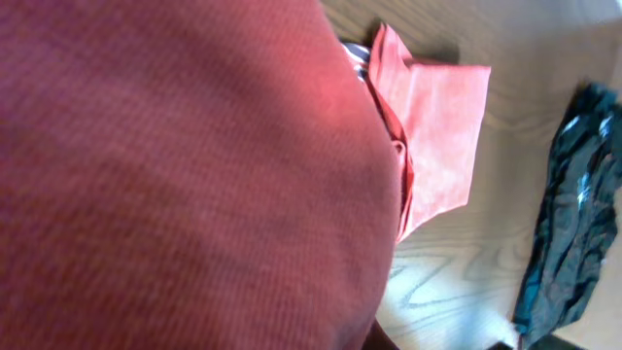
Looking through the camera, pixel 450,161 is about 0.313 m away.
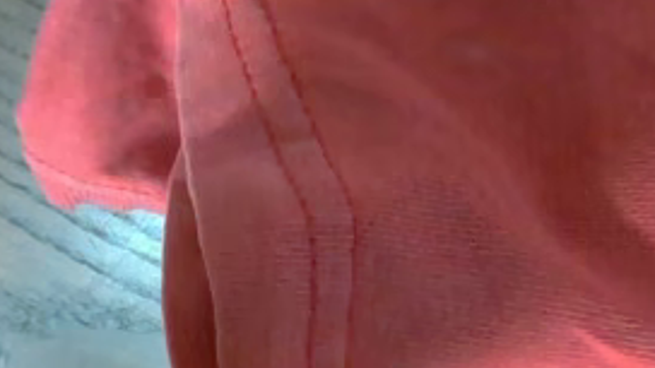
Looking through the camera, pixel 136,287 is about 0.199 m away.
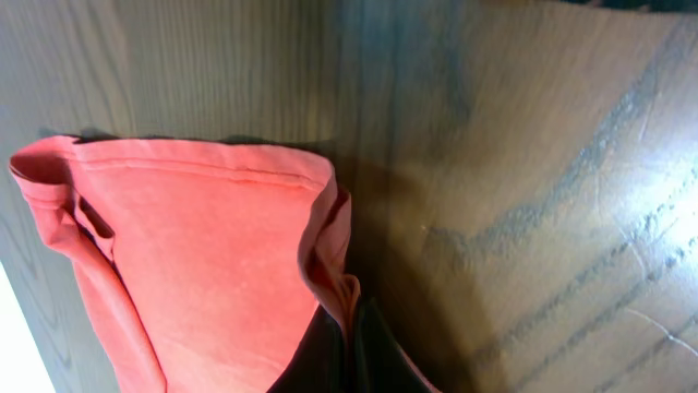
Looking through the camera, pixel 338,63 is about 0.129 m away.
